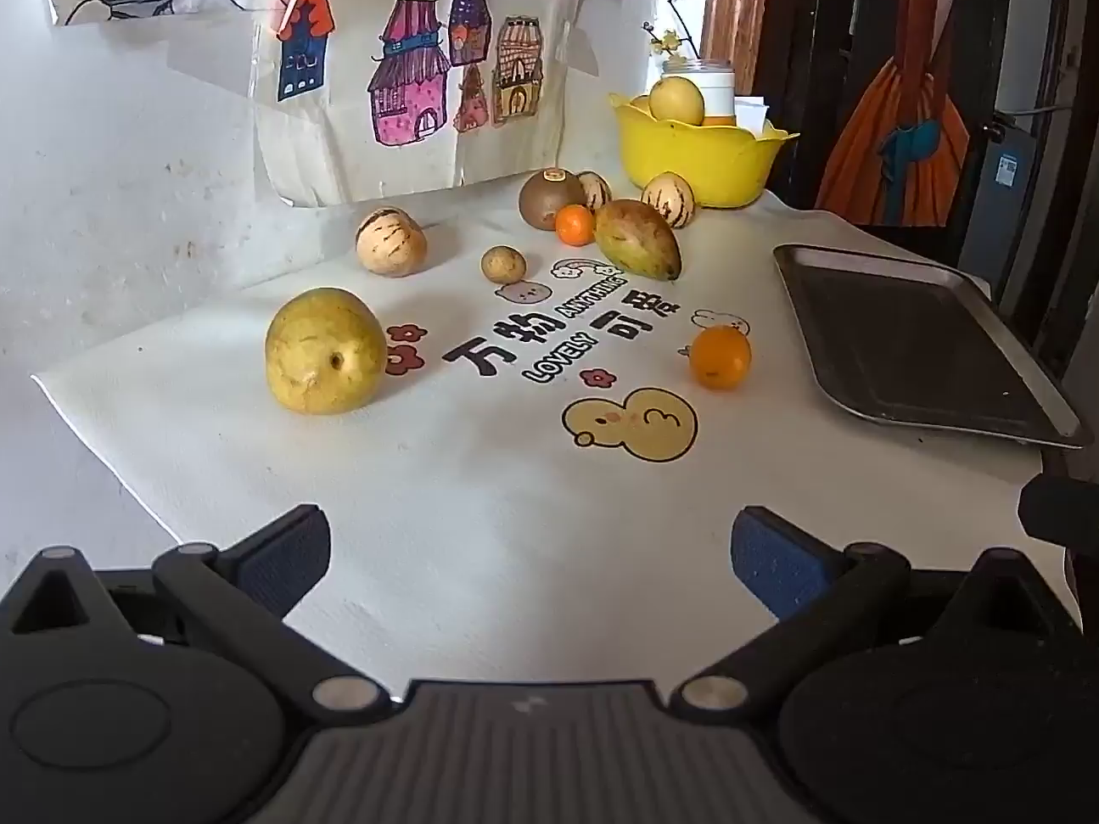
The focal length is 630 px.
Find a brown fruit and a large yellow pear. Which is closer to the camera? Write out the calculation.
Brown fruit: pixel (550, 189), depth ≈ 51.7 cm
Large yellow pear: pixel (323, 346), depth ≈ 23.8 cm
Comparison: 23.8 < 51.7
Answer: large yellow pear
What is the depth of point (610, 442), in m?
0.278
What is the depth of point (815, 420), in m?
0.311
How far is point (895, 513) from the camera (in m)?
0.245
